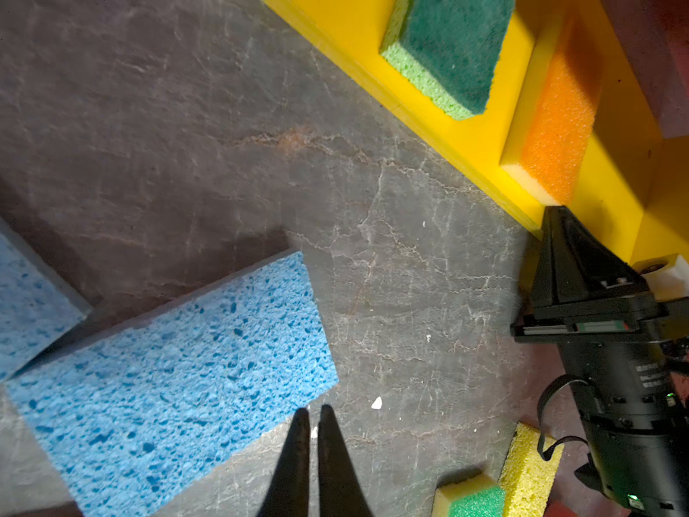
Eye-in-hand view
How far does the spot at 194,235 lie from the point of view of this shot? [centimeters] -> 13.0 centimeters.
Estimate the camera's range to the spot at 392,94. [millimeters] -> 172 millimeters.
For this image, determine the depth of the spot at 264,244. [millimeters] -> I'd estimate 149 millimeters.
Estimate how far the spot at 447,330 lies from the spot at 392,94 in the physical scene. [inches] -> Roughly 6.5 inches in a straight line.
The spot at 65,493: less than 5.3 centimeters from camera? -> No.
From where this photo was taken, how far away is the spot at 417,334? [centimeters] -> Approximately 22.0 centimeters.
